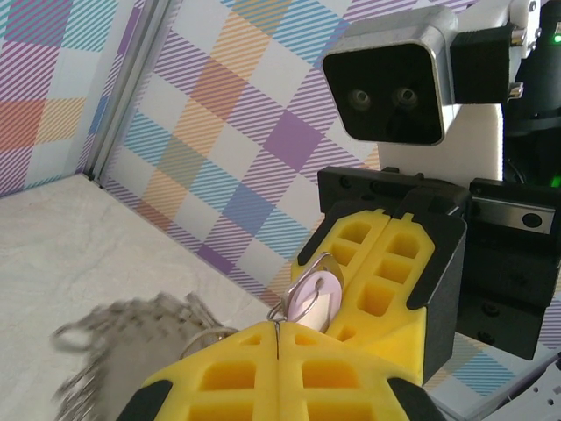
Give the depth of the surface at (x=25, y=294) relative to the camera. 45.8 cm, roughly.
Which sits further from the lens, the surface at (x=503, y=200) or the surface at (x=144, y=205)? It would be the surface at (x=144, y=205).
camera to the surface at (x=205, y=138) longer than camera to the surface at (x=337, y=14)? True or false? true
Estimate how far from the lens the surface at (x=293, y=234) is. Around 72.9 cm.
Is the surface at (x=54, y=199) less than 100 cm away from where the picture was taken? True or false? true
